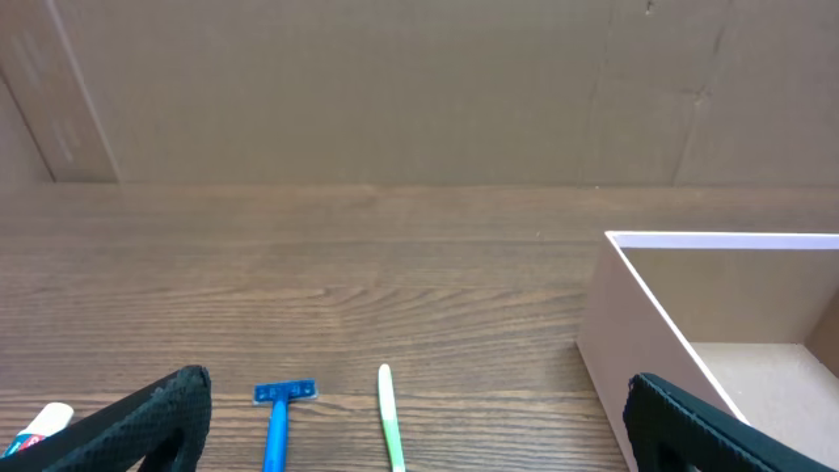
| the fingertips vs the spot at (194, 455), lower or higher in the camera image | higher |
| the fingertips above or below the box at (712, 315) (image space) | below |
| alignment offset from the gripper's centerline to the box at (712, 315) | right by 22.8 cm / down by 12.8 cm |
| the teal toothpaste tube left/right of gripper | left |
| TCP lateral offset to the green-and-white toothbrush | left by 2.4 cm |
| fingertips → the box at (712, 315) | 32.8 cm |
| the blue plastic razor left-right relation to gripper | left |
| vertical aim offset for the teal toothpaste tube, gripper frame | down by 14.0 cm |
